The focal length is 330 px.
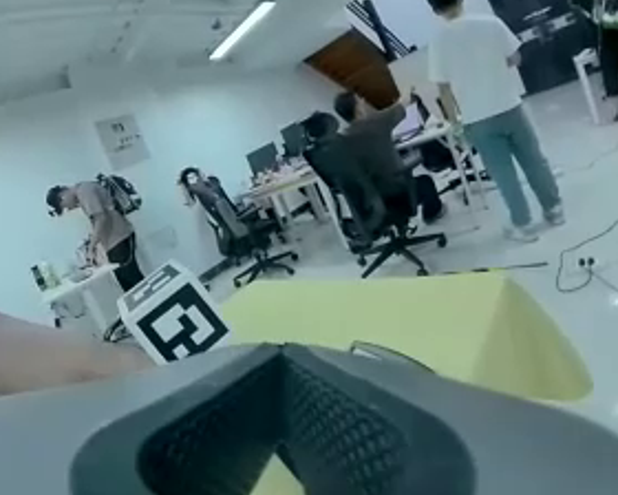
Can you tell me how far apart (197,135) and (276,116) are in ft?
5.129

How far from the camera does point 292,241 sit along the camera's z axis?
14.024 ft

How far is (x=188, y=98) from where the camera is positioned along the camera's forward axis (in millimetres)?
4147

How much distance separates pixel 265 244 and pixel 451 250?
188.7 cm

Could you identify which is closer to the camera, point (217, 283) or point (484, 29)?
point (484, 29)

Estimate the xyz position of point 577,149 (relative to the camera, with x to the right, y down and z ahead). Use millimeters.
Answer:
(2747, -884, 2824)

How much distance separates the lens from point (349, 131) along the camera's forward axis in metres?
1.963

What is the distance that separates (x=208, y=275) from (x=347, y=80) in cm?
445.0

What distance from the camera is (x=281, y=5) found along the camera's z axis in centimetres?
370.7

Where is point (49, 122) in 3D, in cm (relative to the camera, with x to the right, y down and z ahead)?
(-297.4, -134.2, 297.3)

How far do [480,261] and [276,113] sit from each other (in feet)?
14.015

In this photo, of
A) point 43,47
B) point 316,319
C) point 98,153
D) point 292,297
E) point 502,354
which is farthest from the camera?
point 98,153

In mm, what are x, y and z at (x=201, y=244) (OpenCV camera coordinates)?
(-1375, -22, 4165)

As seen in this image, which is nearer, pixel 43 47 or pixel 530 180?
pixel 530 180

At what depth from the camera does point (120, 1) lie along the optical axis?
2.403 metres

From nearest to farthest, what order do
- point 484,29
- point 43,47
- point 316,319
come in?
point 316,319 → point 484,29 → point 43,47

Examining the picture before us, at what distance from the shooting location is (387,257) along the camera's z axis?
94.28 inches

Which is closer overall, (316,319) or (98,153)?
(316,319)

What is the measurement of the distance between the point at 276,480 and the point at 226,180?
4499 millimetres

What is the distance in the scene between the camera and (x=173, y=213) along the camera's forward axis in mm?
3900

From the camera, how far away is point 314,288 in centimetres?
74.4

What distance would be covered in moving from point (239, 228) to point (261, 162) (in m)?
1.801

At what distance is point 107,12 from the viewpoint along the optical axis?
7.984ft
